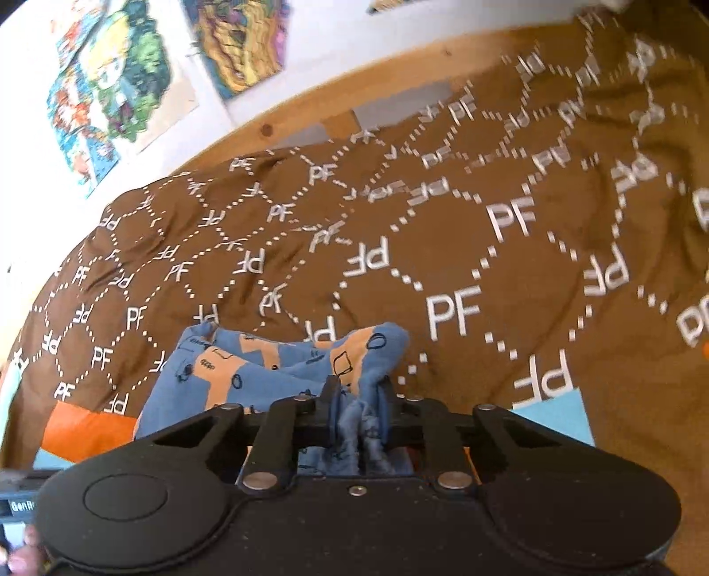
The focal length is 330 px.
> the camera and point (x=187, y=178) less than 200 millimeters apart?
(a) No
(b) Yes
(a)
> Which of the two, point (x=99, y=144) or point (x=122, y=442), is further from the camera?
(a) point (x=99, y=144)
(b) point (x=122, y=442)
(a)
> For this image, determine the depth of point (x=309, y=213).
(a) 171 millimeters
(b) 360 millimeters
(b)
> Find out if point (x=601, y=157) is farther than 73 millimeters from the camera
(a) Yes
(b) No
(a)
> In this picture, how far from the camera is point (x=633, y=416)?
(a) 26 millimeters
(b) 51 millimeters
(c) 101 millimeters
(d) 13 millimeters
(c)
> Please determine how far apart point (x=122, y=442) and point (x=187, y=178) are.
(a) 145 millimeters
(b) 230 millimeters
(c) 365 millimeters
(c)
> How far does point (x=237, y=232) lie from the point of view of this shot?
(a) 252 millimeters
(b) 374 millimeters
(b)
